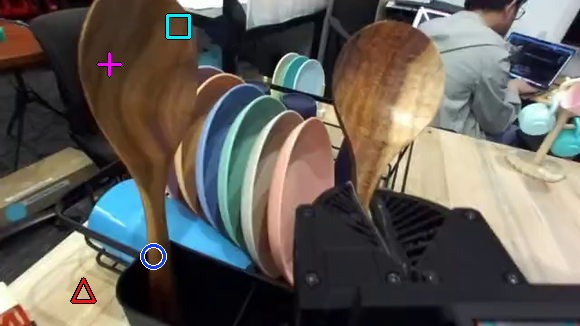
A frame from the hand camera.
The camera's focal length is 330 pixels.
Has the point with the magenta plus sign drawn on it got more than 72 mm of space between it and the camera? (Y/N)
Y
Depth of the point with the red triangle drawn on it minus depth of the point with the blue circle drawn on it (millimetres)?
Around 114 mm deeper.
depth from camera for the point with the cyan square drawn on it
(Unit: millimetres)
It's 177 mm away.
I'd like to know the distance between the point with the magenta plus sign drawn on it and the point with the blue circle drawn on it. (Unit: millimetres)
Roughly 123 mm.
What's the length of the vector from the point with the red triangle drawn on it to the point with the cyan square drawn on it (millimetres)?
Close to 293 mm.
